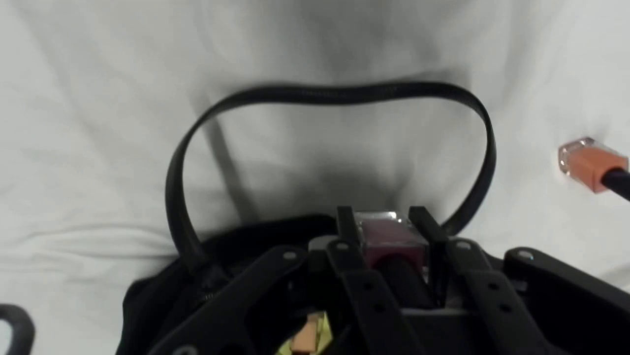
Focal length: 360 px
Which is farther from the spot the photo was taken from, the spot at (62, 169) or the pinkish-red nail polish bottle at (390, 241)?
=> the spot at (62, 169)
How far does the pinkish-red nail polish bottle at (390, 241) sit from the spot at (192, 150) in millimeters?
=> 204 millimeters
Estimate depth: the spot at (192, 150). In millimeters, please.
=> 294 millimeters
dist the spot at (62, 169) to the spot at (446, 312) in millimeters?
=> 315 millimeters
Find the distance between the spot at (446, 312) and the camera. In millimeters, please.
=> 97 millimeters
